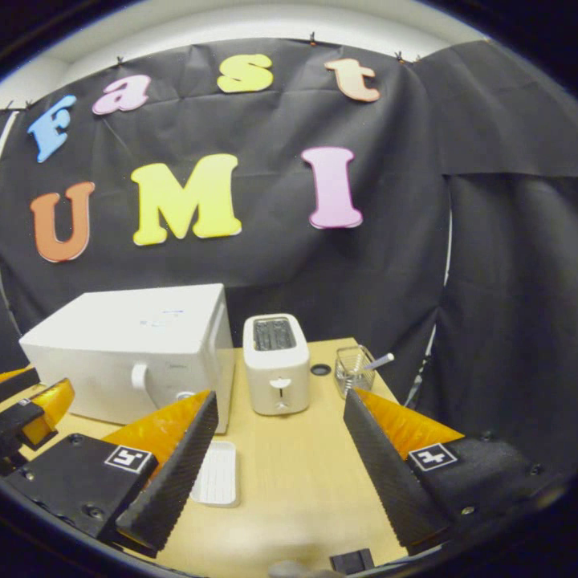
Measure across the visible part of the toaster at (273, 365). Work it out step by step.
Actual size ≈ 12.2 cm
Endpoints: (245, 365), (310, 365)
Apparent size = 310 − 245 = 65 px
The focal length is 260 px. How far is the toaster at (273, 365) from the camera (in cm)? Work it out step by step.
Distance from the camera = focal length × actual size / apparent size = 260 × 12.2 / 65 = 48.8 cm
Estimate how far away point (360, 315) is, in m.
0.868
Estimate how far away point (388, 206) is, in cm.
75.0
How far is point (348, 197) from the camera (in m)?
0.740
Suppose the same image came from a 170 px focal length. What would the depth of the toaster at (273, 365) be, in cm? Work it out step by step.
Distance from the camera = focal length × actual size / apparent size = 170 × 12.2 / 65 = 31.9 cm
